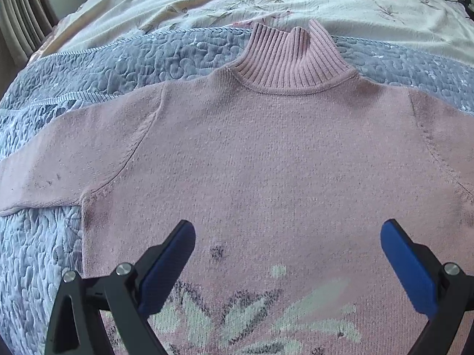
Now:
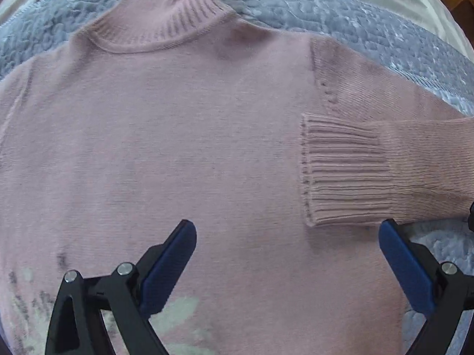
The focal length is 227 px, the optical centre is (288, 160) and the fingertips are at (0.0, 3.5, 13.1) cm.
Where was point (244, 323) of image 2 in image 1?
[381, 297]
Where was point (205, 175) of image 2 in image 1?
[354, 188]
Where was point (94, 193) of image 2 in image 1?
[260, 199]
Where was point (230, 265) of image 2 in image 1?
[373, 252]
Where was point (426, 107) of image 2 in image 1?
out of view
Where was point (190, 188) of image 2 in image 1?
[344, 197]
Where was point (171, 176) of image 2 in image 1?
[329, 188]
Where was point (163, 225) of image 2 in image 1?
[327, 223]
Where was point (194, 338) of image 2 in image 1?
[342, 312]
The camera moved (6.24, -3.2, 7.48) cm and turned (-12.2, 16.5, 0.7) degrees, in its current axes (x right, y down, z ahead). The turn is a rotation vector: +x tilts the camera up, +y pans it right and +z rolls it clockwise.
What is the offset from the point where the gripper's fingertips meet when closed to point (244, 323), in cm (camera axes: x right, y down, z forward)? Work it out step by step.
In image 1: (381, 297)
Lens distortion: noticeable, but triangulation still works here
Without the rotation = (381, 297) rotated by (12.2, -16.5, -0.7) degrees = (307, 231)
Parallax in y = 231 - 323 = -92 px
Pixels from centre = 231 - 160 = 71 px
Depth = (focal length * move down - pixels from centre * move ahead) / parallax = (227 * (-3.2) - 71 * 7.48) / (-92) = (-726.4 - 531.08) / (-92) = -1257.48 / (-92) = 13.7 cm
Right of the camera ~ -3.4 cm
Down from the camera ~ 12.4 cm
From the fingertips = (right, down, depth) - fingertips = (-3.4, 12.4, 13.7) - (0.0, 3.5, 13.1) = (-3.4, 8.9, 0.6) cm
If I closed now, would that point be between the fingertips? no
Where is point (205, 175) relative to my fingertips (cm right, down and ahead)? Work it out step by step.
In image 1: (354, 188)
Lens distortion: too large to triangulate
Depth by eye ~ 15.7 cm
Right of the camera ~ -6.0 cm
Down from the camera ~ 1.1 cm
From the fingertips = (right, down, depth) - fingertips = (-6.0, 1.1, 15.7) - (0.0, 3.5, 13.1) = (-6.0, -2.4, 2.6) cm
If I closed now, would that point be between the fingertips? no
